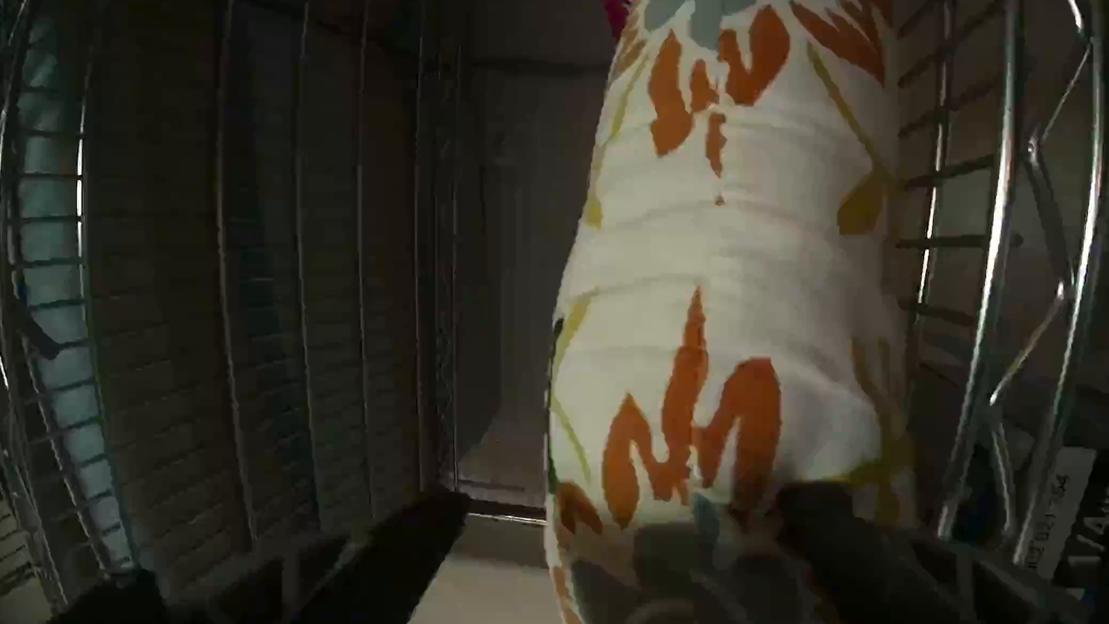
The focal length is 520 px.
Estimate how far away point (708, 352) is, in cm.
9.7
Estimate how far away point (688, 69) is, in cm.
11.5
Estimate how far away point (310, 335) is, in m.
0.383
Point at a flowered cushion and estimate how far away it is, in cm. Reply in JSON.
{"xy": [731, 356], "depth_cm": 9.6}
